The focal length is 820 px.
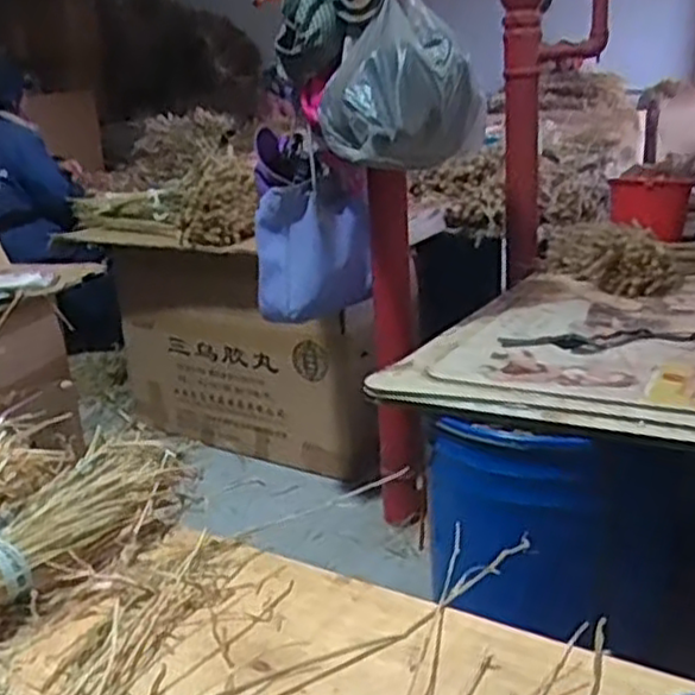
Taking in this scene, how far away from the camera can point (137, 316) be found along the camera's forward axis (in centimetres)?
235.2

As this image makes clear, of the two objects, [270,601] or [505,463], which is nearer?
[270,601]

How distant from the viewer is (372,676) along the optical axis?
21.53 inches

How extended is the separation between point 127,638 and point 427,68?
42.28 inches

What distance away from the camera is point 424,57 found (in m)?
1.374

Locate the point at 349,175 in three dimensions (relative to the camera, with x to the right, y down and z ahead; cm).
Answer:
(0.5, -34.8, 166.0)

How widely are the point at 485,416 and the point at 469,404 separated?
0.035m

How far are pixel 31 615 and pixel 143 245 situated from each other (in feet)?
5.052

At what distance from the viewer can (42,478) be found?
75.1 cm

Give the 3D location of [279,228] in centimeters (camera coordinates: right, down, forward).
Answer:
(-13.1, -22.9, 158.4)

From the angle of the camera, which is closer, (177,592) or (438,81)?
(177,592)

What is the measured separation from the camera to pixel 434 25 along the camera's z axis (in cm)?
140.3

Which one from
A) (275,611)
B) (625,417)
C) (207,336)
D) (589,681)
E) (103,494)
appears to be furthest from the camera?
(207,336)

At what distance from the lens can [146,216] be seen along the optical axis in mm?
2264

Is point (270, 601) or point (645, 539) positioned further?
point (645, 539)

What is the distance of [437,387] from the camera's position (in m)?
1.190

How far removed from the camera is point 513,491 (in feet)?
3.554

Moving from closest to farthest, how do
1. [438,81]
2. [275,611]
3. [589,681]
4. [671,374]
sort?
[589,681] < [275,611] < [671,374] < [438,81]

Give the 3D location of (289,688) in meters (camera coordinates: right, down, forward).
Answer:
(-0.039, 0.228, 0.545)

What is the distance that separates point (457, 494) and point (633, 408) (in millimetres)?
270

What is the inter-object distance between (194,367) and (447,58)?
1.159 meters

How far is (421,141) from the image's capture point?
1381 millimetres

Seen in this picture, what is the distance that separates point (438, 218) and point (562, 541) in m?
1.375
